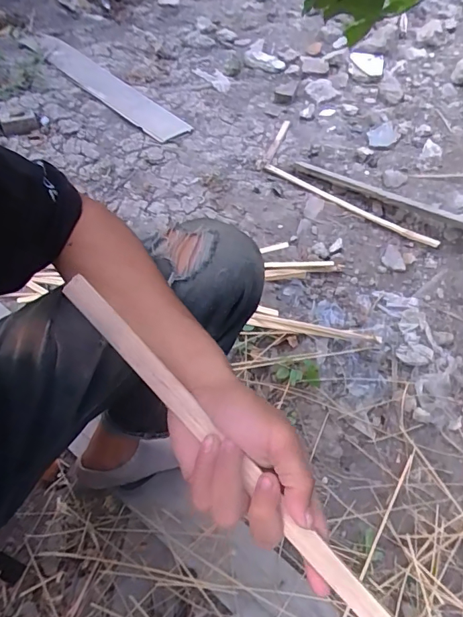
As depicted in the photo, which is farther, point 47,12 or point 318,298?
point 47,12

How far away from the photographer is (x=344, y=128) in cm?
129.1

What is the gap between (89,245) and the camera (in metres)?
0.403

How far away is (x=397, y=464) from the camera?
81.8 cm

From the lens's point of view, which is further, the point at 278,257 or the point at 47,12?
the point at 47,12

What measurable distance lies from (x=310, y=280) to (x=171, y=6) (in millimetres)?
1368

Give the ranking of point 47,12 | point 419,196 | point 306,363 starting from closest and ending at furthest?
point 306,363 → point 419,196 → point 47,12

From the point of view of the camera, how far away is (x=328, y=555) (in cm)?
29.8

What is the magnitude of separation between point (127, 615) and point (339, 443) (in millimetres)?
446

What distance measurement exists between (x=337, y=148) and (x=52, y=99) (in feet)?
2.826

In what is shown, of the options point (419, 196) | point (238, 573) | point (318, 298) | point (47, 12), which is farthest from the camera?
point (47, 12)

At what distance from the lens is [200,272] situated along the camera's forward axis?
440 millimetres

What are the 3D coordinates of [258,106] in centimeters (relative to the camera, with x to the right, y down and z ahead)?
(8.3, -63.0, 137.9)

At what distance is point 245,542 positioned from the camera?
0.722 m

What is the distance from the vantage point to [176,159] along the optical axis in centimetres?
121.9

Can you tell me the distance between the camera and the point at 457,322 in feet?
3.157

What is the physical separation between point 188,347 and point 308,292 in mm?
700

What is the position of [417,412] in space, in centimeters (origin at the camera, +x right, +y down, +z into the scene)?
(35.6, 19.8, 84.6)

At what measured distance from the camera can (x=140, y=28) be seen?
5.273ft

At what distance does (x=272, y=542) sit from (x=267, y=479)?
0.137 feet

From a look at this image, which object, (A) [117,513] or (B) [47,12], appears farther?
(B) [47,12]

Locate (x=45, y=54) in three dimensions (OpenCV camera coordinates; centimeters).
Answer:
(-62.0, -84.9, 148.0)

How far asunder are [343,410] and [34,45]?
156.6cm
